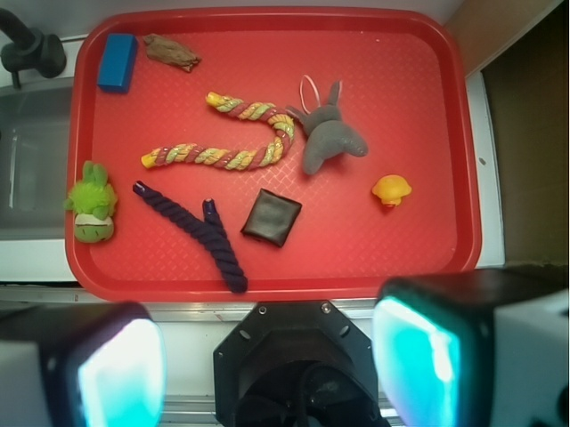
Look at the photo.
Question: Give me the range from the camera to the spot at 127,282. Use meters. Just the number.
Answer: 0.300

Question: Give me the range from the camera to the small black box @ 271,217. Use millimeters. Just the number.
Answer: 294

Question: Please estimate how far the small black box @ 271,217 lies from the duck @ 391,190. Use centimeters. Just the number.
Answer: 12.4

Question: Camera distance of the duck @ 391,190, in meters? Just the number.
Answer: 0.295

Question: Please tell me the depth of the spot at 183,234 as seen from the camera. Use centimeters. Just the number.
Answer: 30.6

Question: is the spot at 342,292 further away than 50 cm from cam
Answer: Nope.

